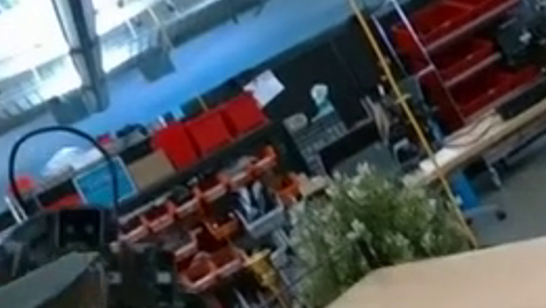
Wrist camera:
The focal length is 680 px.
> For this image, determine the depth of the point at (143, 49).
4277 mm
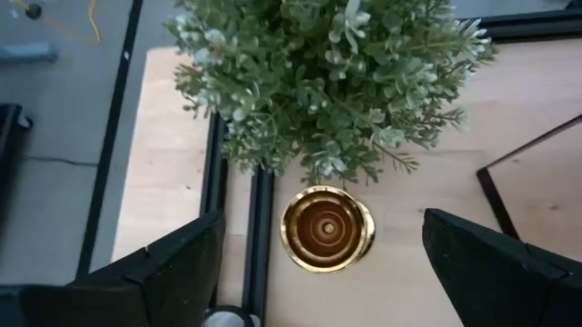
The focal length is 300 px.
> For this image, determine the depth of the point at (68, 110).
1367 mm
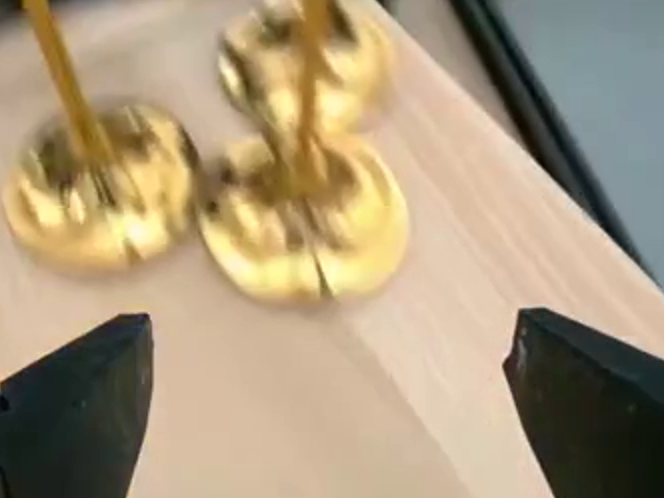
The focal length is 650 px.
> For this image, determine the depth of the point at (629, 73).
1657 mm
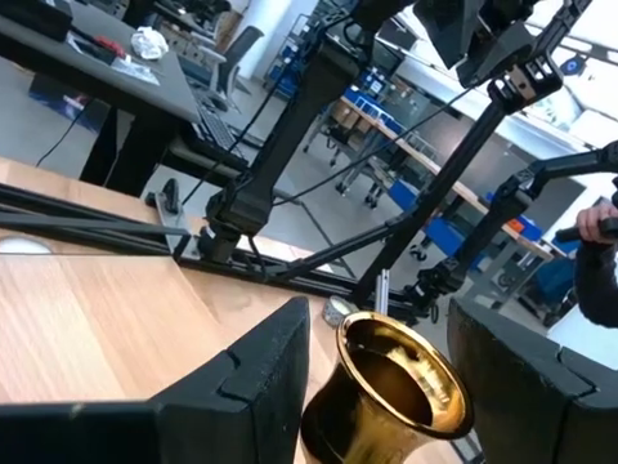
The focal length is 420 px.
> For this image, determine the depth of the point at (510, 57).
315 mm
